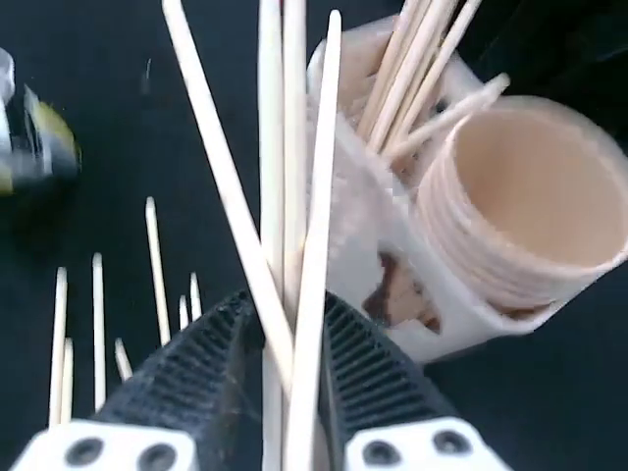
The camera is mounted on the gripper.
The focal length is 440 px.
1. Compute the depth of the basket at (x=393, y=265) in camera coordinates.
approximately 0.217 m
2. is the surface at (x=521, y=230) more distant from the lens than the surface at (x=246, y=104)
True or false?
false
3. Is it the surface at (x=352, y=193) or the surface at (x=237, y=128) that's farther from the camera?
the surface at (x=237, y=128)
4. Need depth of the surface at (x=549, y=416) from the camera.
approximately 0.310 m
